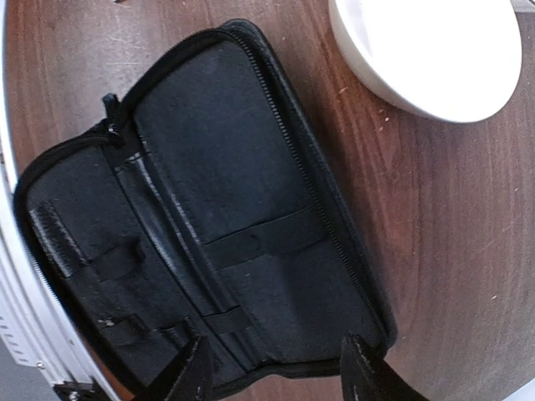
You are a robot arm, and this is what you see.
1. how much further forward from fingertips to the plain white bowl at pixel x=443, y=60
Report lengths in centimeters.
Approximately 6 centimeters
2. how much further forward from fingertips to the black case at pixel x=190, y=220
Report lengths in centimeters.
Approximately 8 centimeters
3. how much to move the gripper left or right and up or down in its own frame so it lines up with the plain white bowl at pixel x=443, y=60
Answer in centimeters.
8 centimeters to the right, 10 centimeters up
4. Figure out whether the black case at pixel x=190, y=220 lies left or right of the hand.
Left
